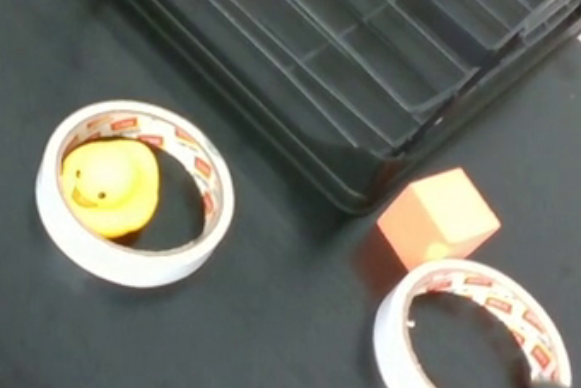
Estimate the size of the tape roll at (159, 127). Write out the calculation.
Physical size ~ 9.2 cm
Endpoints: (44, 149), (223, 238)
Apparent size = sqrt((223 - 44)**2 + (238 - 149)**2) = 200 px
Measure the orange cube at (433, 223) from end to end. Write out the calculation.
Physical size ~ 5.1 cm
Endpoints: (393, 250), (479, 193)
Apparent size = sqrt((479 - 393)**2 + (250 - 193)**2) = 103 px
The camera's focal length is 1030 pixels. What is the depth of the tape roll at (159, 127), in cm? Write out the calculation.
Distance = focal length * physical size / apparent size = 1030 * 9.2 / 200 = 47.4 cm
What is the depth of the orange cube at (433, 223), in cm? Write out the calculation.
Distance = focal length * physical size / apparent size = 1030 * 5.1 / 103 = 51.0 cm
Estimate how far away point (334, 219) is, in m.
0.53
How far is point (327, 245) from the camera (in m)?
0.52
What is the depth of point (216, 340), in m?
0.47
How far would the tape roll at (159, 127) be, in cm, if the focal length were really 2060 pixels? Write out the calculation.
Distance = focal length * physical size / apparent size = 2060 * 9.2 / 200 = 94.8 cm
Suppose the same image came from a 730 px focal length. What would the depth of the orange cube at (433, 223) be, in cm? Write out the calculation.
Distance = focal length * physical size / apparent size = 730 * 5.1 / 103 = 36.1 cm
